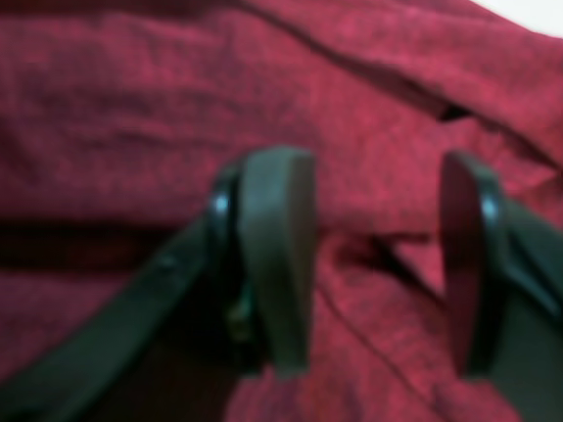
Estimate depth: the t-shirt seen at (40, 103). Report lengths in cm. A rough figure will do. Roughly 16 centimetres
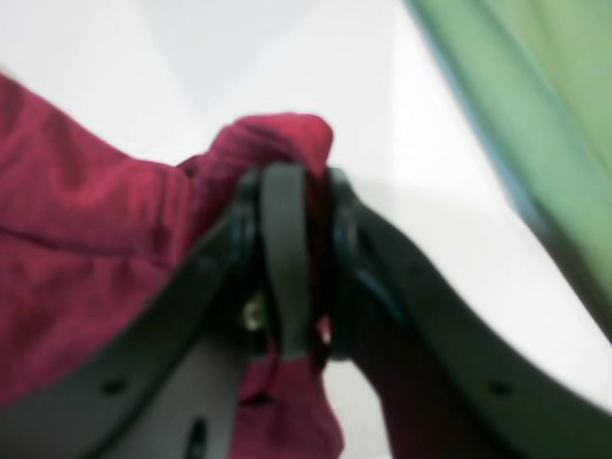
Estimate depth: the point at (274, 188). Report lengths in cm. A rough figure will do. Roughly 10 centimetres
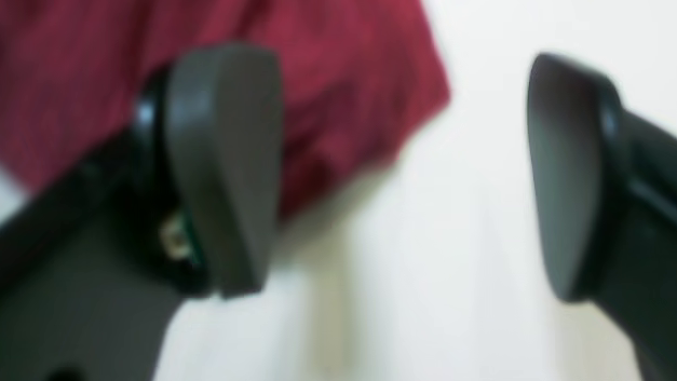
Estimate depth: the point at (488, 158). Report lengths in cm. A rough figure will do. Roughly 15 centimetres
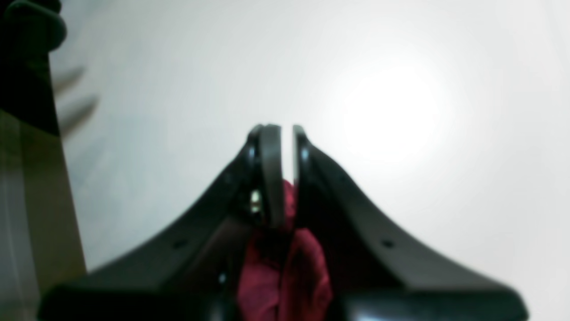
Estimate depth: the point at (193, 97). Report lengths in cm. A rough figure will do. Roughly 21 centimetres
